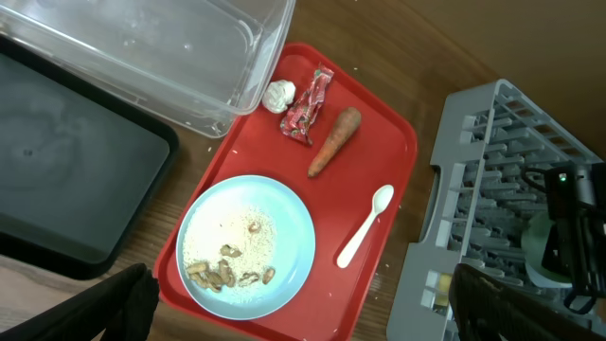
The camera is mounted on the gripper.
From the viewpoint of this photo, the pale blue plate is 41.4 cm away.
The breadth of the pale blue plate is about 18.3 cm.
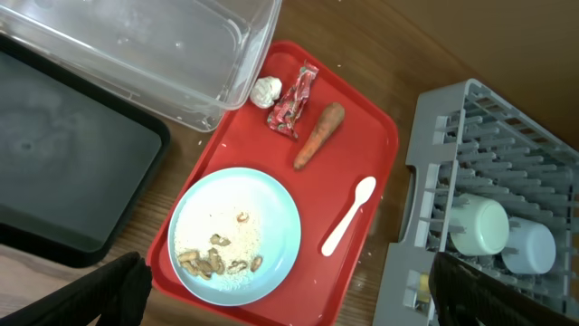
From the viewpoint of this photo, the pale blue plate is 43.4 cm away.
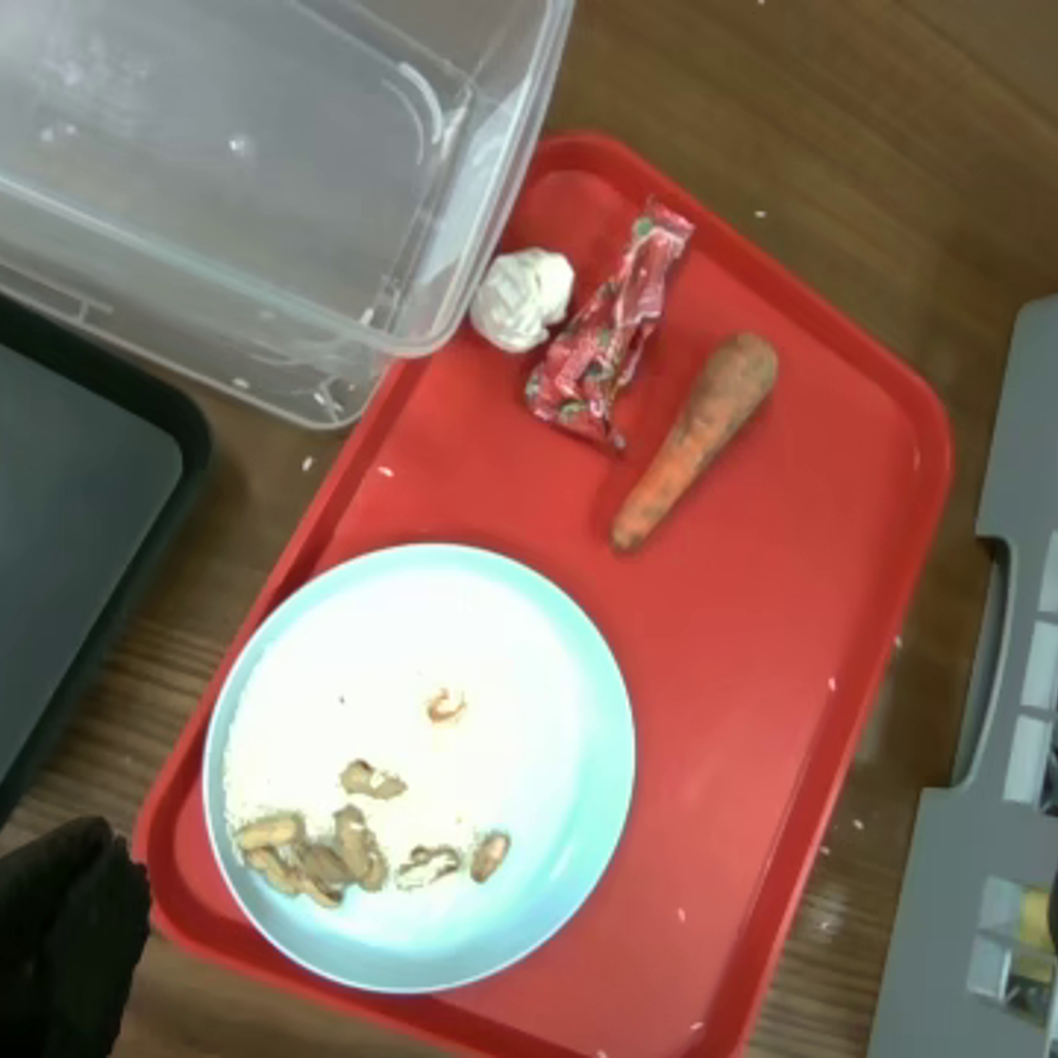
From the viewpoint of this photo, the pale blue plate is 39.8 cm away.
